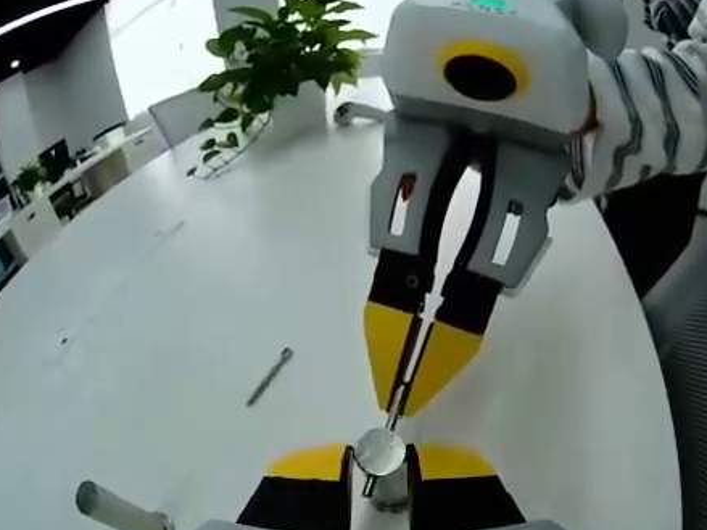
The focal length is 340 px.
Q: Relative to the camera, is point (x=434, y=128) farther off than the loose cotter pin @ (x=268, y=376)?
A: no
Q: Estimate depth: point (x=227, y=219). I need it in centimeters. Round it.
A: 44 centimeters
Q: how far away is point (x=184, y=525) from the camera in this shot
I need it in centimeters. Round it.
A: 14 centimeters
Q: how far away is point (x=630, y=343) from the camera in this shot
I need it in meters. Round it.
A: 0.19 meters
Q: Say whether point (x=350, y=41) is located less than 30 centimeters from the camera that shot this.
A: no
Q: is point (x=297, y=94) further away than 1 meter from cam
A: no
